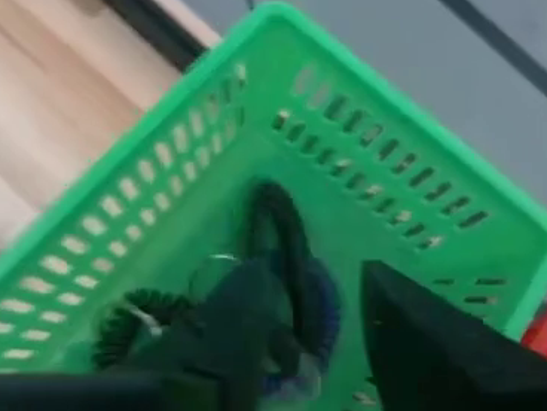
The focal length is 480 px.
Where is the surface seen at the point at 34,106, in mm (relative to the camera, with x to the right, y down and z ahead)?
(-158, -65, 316)

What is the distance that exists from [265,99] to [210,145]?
0.99 inches

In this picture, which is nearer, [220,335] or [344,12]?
[220,335]

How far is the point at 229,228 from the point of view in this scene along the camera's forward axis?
0.176 metres

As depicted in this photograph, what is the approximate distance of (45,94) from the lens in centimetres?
31.9

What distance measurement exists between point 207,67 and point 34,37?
0.809 feet

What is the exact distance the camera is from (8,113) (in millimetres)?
312

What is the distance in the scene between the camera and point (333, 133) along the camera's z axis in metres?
0.163

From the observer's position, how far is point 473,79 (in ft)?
4.427

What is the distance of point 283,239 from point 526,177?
1326 mm

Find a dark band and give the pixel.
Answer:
(284,246)

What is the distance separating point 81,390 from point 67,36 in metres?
0.347

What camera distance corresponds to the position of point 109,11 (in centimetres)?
33.8

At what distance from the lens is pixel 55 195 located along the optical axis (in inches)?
12.02

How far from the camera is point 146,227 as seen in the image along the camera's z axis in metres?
0.163

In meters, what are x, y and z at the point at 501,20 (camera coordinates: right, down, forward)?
(0.683, -0.554, 1.412)

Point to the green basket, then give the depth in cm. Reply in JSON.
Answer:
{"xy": [430, 200], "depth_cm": 15.8}

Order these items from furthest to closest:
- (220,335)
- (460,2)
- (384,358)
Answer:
(460,2), (384,358), (220,335)

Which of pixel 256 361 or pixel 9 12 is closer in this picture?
pixel 256 361
